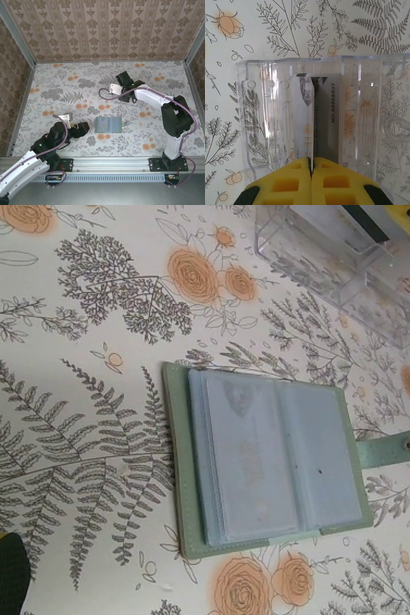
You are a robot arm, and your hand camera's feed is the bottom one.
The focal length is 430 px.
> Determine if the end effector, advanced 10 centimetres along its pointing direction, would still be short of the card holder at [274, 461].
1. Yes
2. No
1. Yes
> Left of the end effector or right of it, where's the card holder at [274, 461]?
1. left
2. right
2. right
